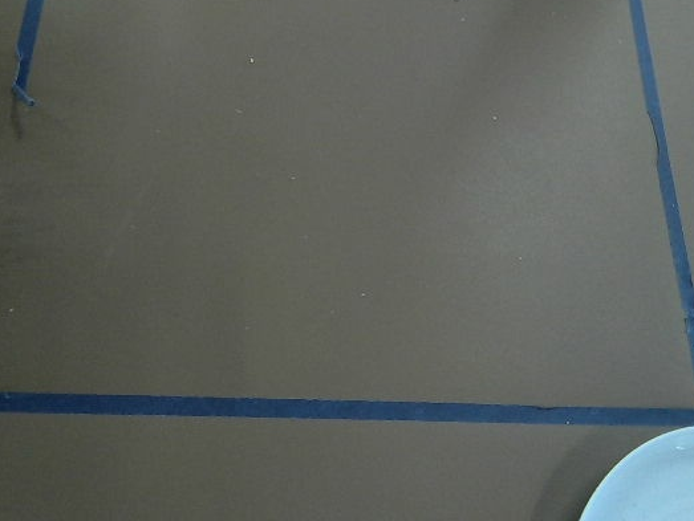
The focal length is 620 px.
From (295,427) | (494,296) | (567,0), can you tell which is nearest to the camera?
(295,427)

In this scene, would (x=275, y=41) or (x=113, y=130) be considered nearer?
(x=113, y=130)

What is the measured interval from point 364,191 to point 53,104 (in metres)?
0.187

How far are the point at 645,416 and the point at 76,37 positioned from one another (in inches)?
15.68

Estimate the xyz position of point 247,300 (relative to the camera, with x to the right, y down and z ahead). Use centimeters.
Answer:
(-5.4, 2.2, 33.5)

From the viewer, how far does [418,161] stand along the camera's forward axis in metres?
0.375

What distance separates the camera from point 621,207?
381mm

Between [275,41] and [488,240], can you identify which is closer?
[488,240]

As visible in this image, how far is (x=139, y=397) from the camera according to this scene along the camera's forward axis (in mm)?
312

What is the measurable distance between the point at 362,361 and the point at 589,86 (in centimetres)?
23.9

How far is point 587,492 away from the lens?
1.056 feet

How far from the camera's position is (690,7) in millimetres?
440

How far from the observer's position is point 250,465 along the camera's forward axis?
308mm

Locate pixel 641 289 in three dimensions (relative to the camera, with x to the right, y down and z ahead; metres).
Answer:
(0.175, 0.017, 0.364)

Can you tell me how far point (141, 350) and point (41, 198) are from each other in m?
0.103

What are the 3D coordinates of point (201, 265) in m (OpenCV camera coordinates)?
(-0.080, 0.003, 0.338)

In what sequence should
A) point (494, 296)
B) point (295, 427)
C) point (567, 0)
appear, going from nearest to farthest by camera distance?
point (295, 427), point (494, 296), point (567, 0)

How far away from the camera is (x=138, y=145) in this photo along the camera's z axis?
0.357 meters

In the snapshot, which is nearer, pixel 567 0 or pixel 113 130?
pixel 113 130

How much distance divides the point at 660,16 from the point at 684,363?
0.247 m

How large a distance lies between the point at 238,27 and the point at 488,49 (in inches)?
6.41

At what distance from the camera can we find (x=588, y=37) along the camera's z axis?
421 millimetres

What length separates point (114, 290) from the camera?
0.329 m
